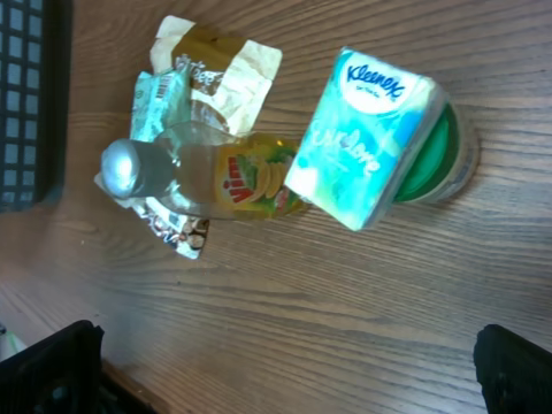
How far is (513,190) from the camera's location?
8.75 inches

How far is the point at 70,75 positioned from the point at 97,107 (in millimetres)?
102

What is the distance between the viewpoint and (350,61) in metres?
0.17

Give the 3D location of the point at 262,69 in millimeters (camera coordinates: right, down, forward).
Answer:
(-12, -126, 343)

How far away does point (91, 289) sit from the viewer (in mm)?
562

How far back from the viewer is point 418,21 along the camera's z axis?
0.26m

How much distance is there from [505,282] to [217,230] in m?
0.26

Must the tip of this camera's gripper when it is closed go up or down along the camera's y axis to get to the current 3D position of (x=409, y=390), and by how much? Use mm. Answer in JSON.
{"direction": "down", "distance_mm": 100}

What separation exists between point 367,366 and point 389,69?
22.5cm

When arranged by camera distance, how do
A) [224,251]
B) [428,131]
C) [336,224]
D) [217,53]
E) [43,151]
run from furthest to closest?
[43,151] > [224,251] > [217,53] > [336,224] > [428,131]

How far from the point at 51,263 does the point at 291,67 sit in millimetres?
553

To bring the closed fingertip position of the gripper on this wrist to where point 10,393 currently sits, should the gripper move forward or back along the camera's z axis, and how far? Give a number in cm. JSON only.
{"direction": "back", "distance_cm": 2.6}

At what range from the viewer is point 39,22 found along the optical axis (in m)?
0.54

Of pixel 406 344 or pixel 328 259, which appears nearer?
pixel 406 344

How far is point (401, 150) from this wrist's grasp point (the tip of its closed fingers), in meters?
0.10

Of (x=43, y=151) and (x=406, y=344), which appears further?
(x=43, y=151)

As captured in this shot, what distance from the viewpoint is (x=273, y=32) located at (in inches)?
13.39

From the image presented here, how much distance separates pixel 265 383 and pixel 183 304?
0.13m

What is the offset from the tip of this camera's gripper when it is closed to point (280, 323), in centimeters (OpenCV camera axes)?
(-0.1, 7.2, 24.6)

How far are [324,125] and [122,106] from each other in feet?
1.33

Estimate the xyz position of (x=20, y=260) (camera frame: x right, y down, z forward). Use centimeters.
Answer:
(-48.8, 10.3, 73.7)

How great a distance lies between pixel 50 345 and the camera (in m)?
0.08

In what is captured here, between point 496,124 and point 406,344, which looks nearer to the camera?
point 496,124

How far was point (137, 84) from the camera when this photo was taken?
391mm

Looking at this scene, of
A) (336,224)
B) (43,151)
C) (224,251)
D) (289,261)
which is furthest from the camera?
(43,151)

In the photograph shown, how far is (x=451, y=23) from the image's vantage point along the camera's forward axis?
243 mm

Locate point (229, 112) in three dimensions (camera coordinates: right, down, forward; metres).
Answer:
(-0.043, -0.090, 0.356)
